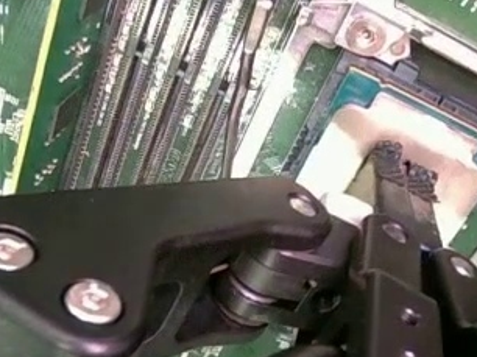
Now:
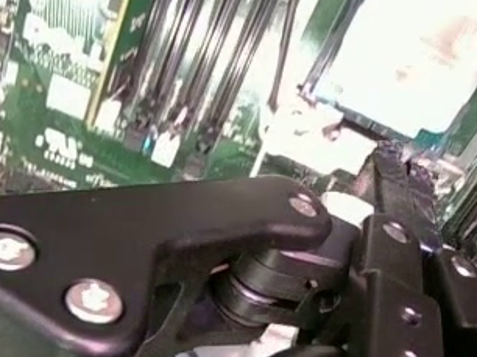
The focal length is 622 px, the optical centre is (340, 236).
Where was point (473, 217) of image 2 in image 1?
out of view
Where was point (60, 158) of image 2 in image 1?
out of view
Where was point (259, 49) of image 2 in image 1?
hidden
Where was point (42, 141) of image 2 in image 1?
out of view
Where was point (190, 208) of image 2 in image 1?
on the gripper
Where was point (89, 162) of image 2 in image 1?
hidden
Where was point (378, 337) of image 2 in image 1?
on the gripper
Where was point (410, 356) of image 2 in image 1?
on the gripper
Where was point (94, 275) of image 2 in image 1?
on the gripper
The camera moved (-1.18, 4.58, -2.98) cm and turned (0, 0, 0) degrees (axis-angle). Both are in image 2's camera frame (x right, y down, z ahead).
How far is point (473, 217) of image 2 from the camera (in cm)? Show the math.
Match in image 1: out of view, so can't triangulate
Estimated depth ≈ 22.5 cm
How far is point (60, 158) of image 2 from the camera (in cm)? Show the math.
Match in image 1: out of view, so can't triangulate
Estimated depth ≈ 22.2 cm
